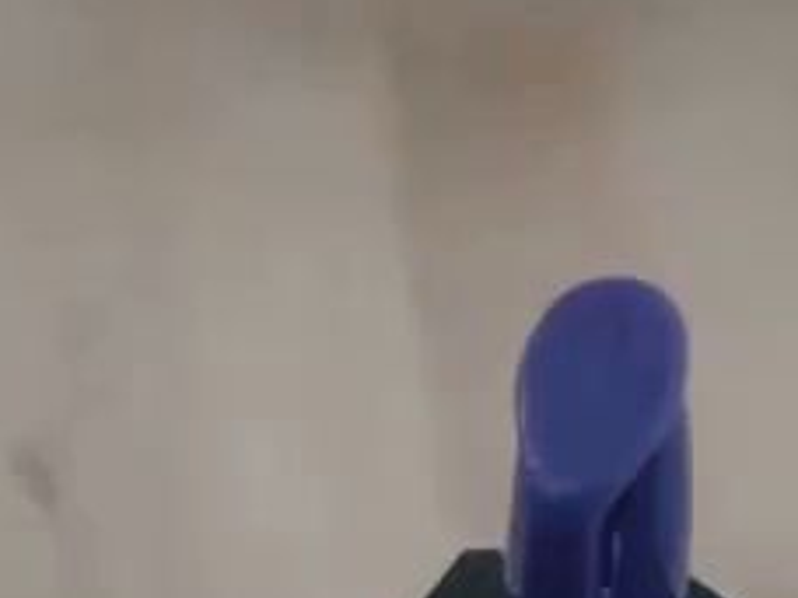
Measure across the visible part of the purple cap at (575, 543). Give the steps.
Physical span ≈ 1.2 cm
Opposite edges: (509, 543), (687, 543)
Span in the image = 687 - 509 = 178 px
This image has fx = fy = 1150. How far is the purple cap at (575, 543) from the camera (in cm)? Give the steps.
Distance = focal length * physical span / span in the image = 1150 * 1.2 / 178 = 7.8 cm
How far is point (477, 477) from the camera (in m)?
0.194
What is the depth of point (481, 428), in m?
0.197
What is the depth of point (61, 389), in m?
0.180
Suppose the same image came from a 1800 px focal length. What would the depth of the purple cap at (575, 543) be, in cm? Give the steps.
Distance = focal length * physical span / span in the image = 1800 * 1.2 / 178 = 12.1 cm
